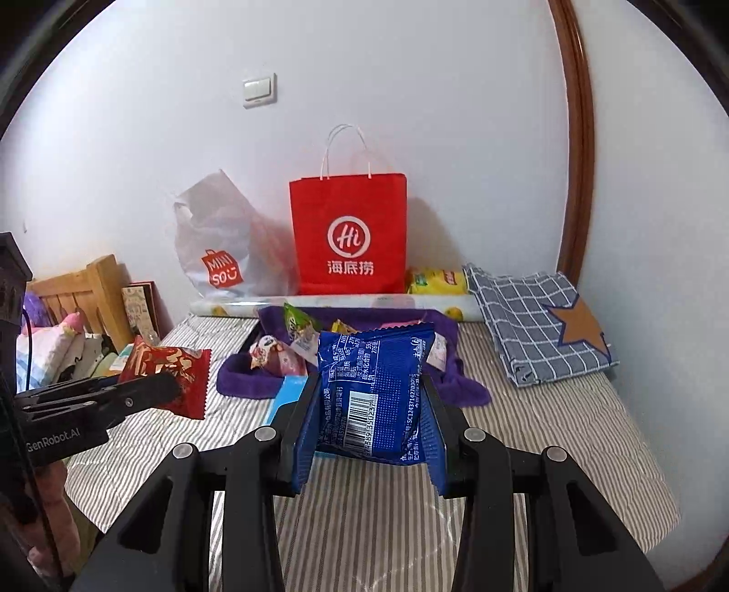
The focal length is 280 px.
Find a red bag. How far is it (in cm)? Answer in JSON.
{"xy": [350, 221], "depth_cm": 51.3}
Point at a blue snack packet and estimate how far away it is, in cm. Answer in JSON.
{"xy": [370, 370], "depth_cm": 10.7}
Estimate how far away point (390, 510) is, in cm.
23.1
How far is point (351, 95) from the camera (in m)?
0.490
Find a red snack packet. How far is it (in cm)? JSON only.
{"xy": [186, 364], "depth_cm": 15.2}
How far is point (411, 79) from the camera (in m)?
0.465
